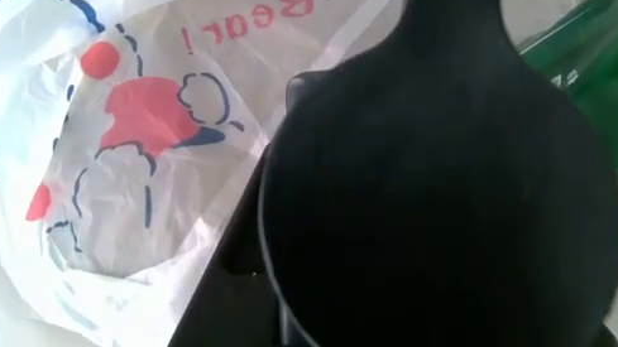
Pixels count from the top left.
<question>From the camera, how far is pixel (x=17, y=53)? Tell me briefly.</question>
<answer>15.7 cm, roughly.</answer>
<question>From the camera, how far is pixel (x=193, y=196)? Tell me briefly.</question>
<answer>17.3 cm, roughly.</answer>
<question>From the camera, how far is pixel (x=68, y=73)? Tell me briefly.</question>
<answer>17.9 cm, roughly.</answer>
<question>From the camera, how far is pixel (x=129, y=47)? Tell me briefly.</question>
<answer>18.5 cm, roughly.</answer>
